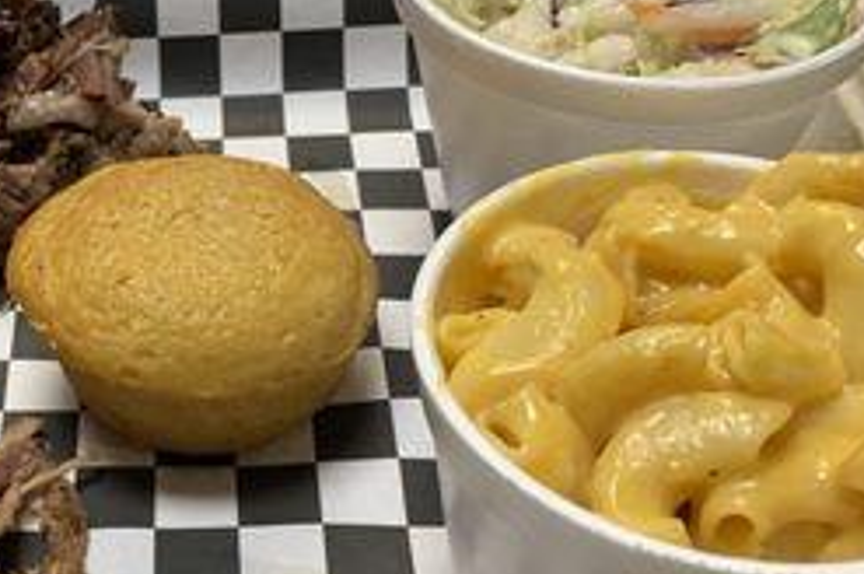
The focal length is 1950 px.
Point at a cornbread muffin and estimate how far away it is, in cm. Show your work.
Pixel: (197, 299)
Edges: (8, 264), (365, 327)
Size in pixels = √((365 - 8)² + (327 - 264)²) = 363 px
Physical size ≈ 6.6 cm
Distance from the camera = focal length · physical size / size in pixels = 1950 · 6.6 / 363 = 35.5 cm
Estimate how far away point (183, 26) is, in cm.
44.9
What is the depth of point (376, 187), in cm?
42.6
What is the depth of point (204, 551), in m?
0.355
